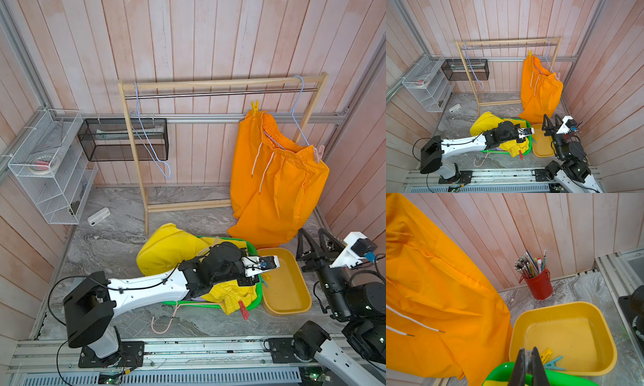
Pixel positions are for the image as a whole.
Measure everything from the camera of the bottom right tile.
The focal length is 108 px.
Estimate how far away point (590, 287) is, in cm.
40.3
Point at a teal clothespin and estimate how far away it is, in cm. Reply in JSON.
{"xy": [553, 364], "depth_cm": 28.0}
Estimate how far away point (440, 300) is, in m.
0.288
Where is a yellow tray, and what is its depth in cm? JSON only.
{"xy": [560, 306], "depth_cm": 32.6}
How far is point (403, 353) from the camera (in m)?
0.318
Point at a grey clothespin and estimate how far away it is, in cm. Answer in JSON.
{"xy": [528, 356], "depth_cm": 8.6}
